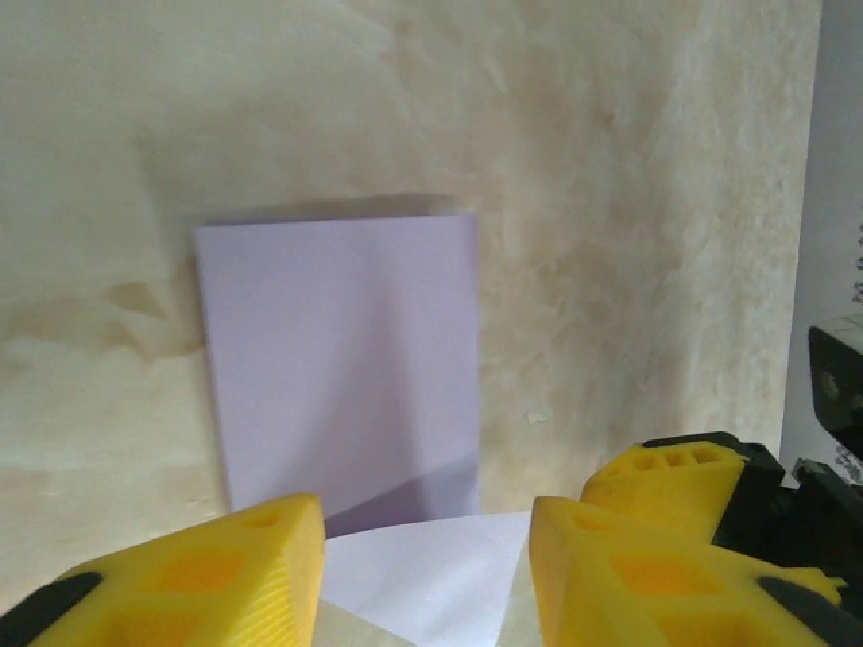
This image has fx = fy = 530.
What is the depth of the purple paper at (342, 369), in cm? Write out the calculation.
Actual size ≈ 10.2 cm
Edge pixels: (335, 221), (350, 531)
Size in pixels = sqrt((350 - 335)^2 + (531 - 221)^2) = 310 px
Distance from the camera = focal length * actual size / size in pixels = 530 * 10.2 / 310 = 17.4 cm
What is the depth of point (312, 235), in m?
0.16
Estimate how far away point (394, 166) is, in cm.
17.9
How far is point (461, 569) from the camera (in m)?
0.21
